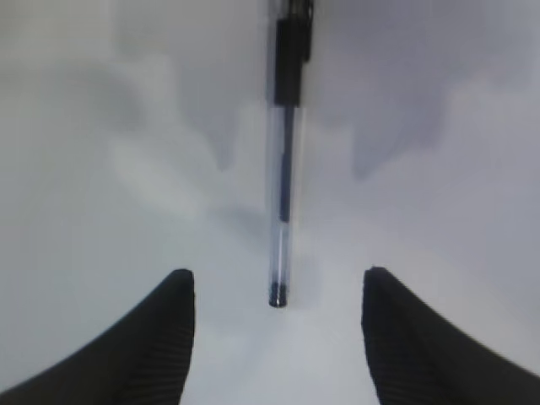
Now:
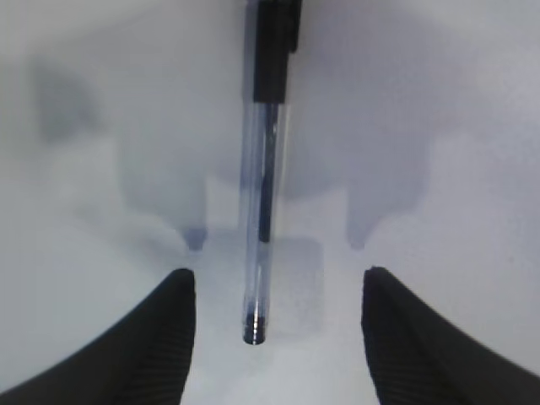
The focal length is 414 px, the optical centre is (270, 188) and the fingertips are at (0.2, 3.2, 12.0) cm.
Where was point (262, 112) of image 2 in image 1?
[281, 114]
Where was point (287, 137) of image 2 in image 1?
[304, 135]
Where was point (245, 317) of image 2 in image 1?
[270, 285]
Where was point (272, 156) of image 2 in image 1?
[290, 148]
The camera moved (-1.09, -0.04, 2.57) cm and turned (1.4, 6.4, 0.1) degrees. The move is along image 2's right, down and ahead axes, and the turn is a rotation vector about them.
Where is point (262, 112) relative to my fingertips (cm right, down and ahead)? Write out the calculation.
In image 1: (281, 114)
Lens distortion: small
Without the rotation = (281, 114) rotated by (-1.4, -6.4, -0.1) degrees = (235, 124)
Disparity in x = 235 - 262 = -27 px
Pixels from centre = 235 - 270 = -35 px
Depth = (focal length · move right - pixels from centre · move ahead) / disparity = (414 · (-1.09) - (-35) · 2.57) / (-27) = (-451.26 - (-89.95)) / (-27) = -361.31 / (-27) = 13.4 cm
Right of the camera = (x - centre x) · depth / focal length = (262 - 270) · 13.4 / 414 = -0.3 cm
Down from the camera = (y - centre y) · depth / focal length = (112 - 188) · 13.4 / 414 = -2.5 cm
Offset = (right, down, depth) - fingertips = (-0.3, -2.5, 13.4) - (0.2, 3.2, 12.0) = (-0.5, -5.7, 1.4) cm
Between the fingers? no
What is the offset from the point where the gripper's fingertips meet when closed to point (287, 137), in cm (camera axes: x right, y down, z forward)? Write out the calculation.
In image 1: (304, 135)
Lens distortion: small
Without the rotation = (304, 135) rotated by (-1.4, -6.4, -0.1) degrees = (258, 145)
Disparity in x = 258 - 287 = -29 px
Pixels from centre = 258 - 270 = -12 px
Depth = (focal length · move right - pixels from centre · move ahead) / disparity = (414 · (-1.09) - (-12) · 2.57) / (-29) = (-451.26 - (-30.84)) / (-29) = -420.42 / (-29) = 14.5 cm
Right of the camera = (x - centre x) · depth / focal length = (287 - 270) · 14.5 / 414 = 0.6 cm
Down from the camera = (y - centre y) · depth / focal length = (137 - 188) · 14.5 / 414 = -1.8 cm
Offset = (right, down, depth) - fingertips = (0.6, -1.8, 14.5) - (0.2, 3.2, 12.0) = (0.4, -5.0, 2.5) cm
Between the fingers? no
